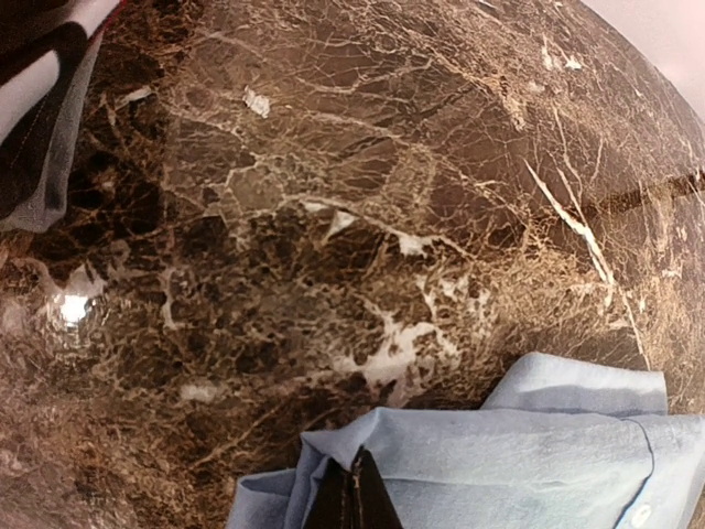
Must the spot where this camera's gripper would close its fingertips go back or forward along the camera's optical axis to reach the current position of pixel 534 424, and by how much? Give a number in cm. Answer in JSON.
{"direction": "forward", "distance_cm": 2.9}

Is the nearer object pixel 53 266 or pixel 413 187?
pixel 53 266

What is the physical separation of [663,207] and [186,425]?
11.38 inches

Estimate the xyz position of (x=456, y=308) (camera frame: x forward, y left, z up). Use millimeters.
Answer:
(116, -36, -13)

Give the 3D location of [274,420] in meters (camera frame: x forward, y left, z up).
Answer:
(0.093, 0.018, -0.041)

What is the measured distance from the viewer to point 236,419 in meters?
0.09

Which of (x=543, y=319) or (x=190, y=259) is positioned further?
(x=543, y=319)

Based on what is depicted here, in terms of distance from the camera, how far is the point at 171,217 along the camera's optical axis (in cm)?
9.0

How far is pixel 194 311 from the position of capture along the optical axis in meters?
0.09

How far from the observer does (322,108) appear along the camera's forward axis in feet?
0.35

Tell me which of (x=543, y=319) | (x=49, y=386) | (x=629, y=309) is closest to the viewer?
(x=49, y=386)

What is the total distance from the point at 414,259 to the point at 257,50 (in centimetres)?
8.2

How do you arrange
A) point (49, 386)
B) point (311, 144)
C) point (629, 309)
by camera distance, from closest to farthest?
point (49, 386)
point (311, 144)
point (629, 309)

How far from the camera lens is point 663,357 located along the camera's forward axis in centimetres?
17.1

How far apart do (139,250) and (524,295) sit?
12.6cm

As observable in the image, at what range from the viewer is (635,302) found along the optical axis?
0.524 ft

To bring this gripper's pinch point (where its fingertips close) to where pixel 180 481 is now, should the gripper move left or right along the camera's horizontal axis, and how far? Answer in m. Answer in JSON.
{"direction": "left", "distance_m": 0.045}

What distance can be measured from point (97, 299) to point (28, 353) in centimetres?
2.6

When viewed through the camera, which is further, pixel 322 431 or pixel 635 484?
pixel 635 484

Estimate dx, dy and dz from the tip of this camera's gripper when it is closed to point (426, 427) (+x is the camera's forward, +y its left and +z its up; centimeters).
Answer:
(1.0, -2.2, 0.7)

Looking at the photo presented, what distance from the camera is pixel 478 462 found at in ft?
0.36

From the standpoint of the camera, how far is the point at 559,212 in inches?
5.55

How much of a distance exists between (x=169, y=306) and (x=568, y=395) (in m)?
0.15

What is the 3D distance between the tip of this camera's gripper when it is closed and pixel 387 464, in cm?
1.2

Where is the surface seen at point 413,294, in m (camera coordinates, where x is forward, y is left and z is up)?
(0.111, -0.021, -0.009)

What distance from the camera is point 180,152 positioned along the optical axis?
3.62 inches

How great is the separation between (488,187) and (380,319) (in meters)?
0.06
